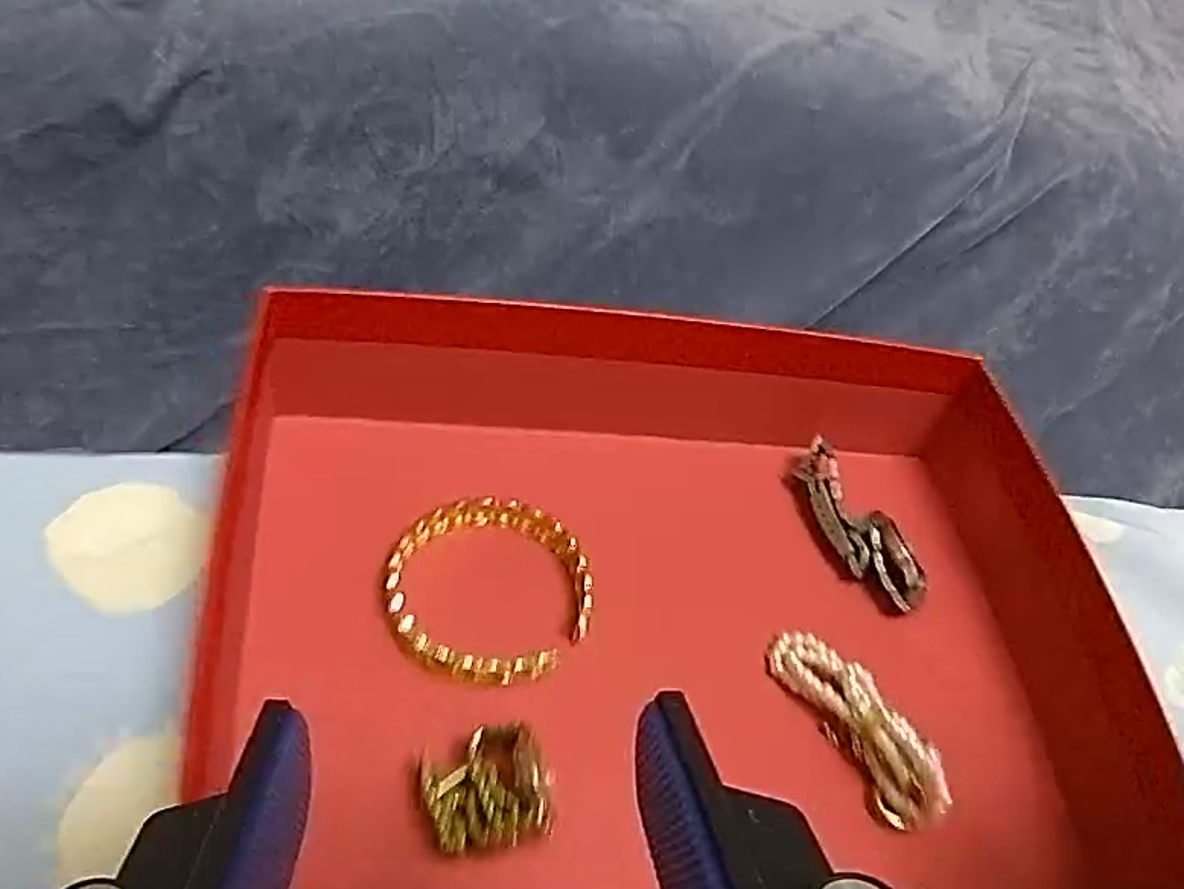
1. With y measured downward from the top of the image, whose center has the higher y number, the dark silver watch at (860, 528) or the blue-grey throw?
the dark silver watch
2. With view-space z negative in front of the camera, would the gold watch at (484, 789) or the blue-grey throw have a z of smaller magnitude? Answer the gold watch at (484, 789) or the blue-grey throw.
the gold watch
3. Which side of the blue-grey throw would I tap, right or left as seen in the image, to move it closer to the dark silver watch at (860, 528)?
left
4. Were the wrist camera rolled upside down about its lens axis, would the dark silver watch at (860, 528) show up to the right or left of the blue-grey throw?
left
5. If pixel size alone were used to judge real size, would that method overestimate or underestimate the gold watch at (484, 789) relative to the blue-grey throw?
overestimate
